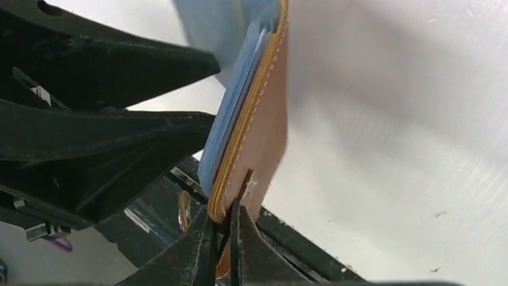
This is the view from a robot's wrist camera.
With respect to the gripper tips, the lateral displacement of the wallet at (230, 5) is 0.003 m right.
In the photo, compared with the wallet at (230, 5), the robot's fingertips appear lower.
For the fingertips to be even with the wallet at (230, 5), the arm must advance 0.054 m.
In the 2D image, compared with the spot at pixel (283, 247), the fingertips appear higher.
